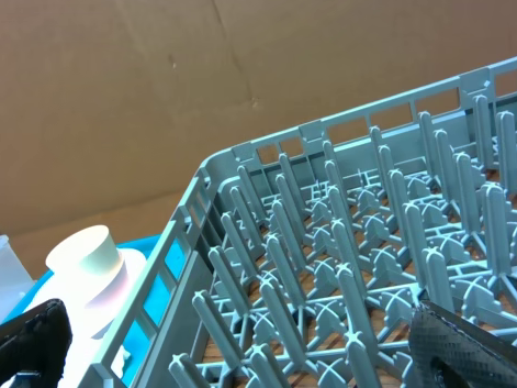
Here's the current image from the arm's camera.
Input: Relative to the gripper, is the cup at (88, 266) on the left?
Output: yes
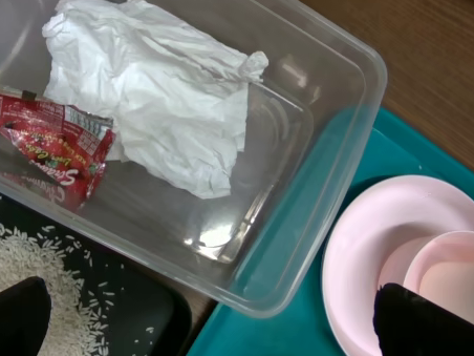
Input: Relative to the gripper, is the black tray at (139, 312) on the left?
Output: yes
